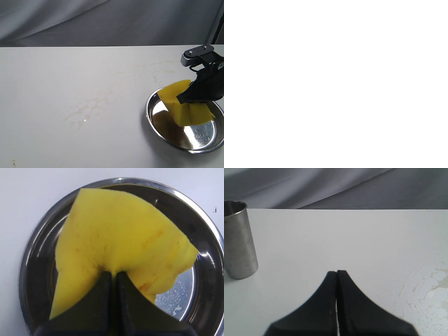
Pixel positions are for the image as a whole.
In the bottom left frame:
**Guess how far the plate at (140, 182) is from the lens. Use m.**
0.198 m from the camera.

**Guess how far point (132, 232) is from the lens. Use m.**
0.134 m from the camera.

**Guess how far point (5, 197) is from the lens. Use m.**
0.241 m from the camera.

